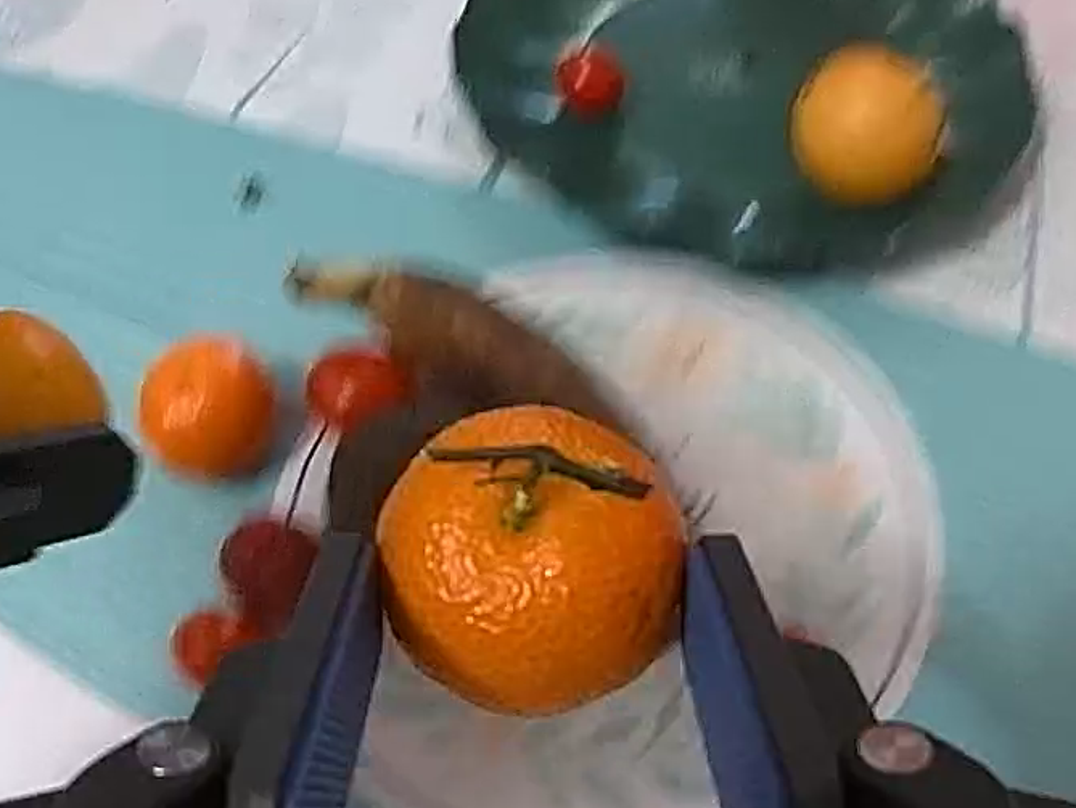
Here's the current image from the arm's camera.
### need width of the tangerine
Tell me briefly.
Measured across, the tangerine comes to 3.7 cm.

